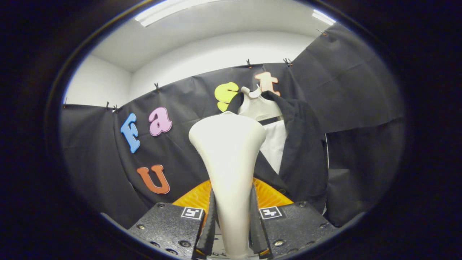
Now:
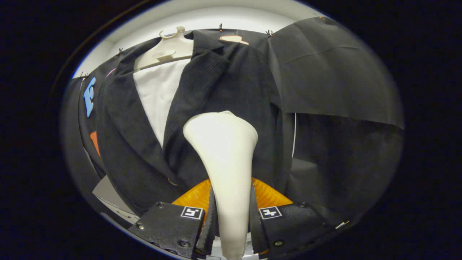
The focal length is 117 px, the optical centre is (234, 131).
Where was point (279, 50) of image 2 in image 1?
[301, 80]
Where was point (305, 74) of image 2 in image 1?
[327, 101]
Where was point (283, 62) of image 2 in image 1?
[309, 93]
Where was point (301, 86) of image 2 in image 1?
[326, 112]
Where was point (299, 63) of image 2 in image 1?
[321, 93]
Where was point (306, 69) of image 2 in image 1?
[327, 98]
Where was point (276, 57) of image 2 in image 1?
[302, 89]
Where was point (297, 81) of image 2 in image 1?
[322, 108]
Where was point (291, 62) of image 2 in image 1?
[314, 93]
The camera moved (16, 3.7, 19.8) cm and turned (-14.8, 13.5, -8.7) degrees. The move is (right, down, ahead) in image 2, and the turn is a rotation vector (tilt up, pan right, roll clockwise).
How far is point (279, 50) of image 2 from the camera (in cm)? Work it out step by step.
Same point in image 1: (301, 80)
Lens distortion: too large to triangulate
Estimated depth ≈ 52.7 cm
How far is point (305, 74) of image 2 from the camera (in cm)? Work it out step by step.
Same point in image 1: (327, 101)
Lens distortion: too large to triangulate
Estimated depth ≈ 43.3 cm
